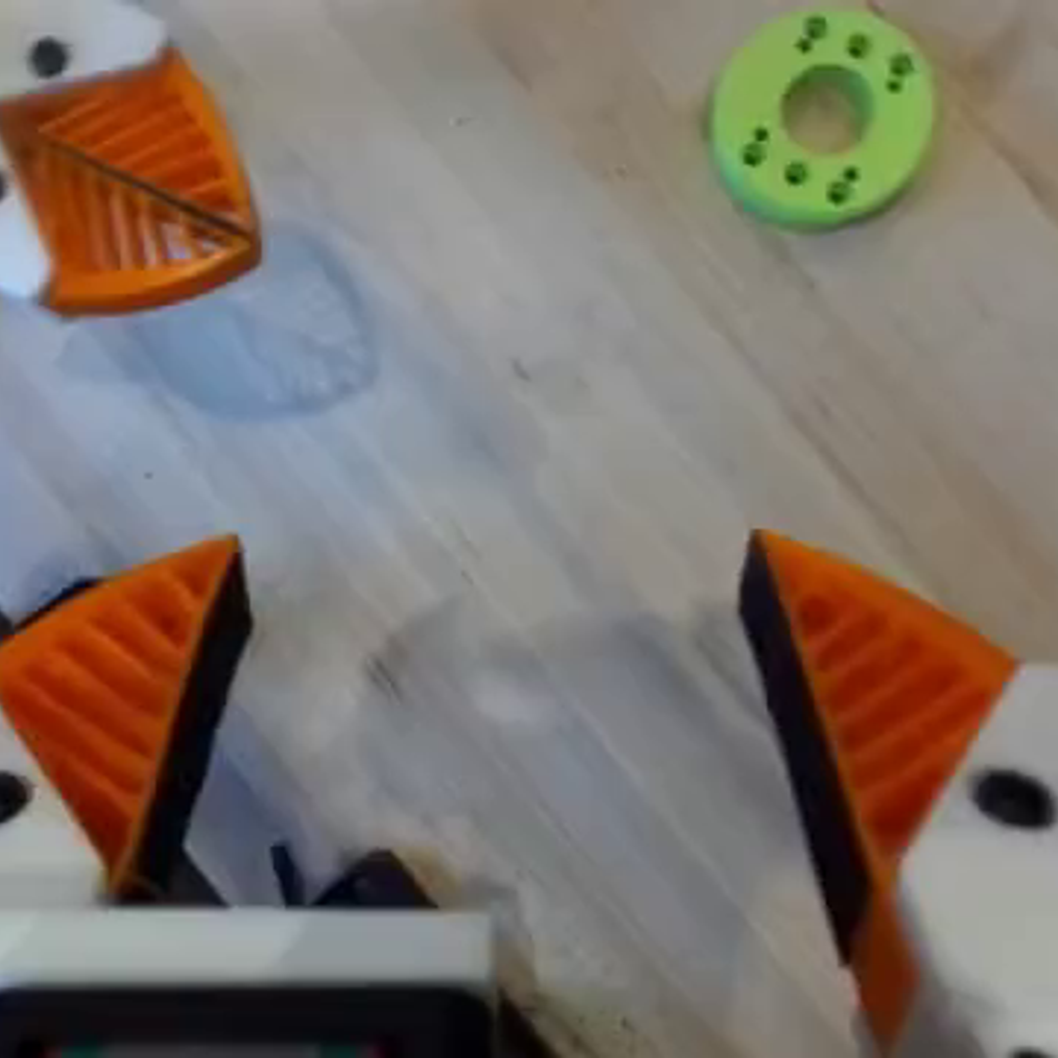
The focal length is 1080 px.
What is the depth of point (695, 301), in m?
0.46
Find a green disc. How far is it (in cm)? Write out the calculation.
Position in the image: (809, 189)
Opposite edges: (709, 119), (936, 119)
Size in the image = 936 - 709 = 227 px
Actual size ≈ 9.1 cm
Distance from the camera = focal length · actual size / size in the image = 1080 · 9.1 / 227 = 43.3 cm
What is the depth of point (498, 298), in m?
0.46
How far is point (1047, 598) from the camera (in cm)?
44.7
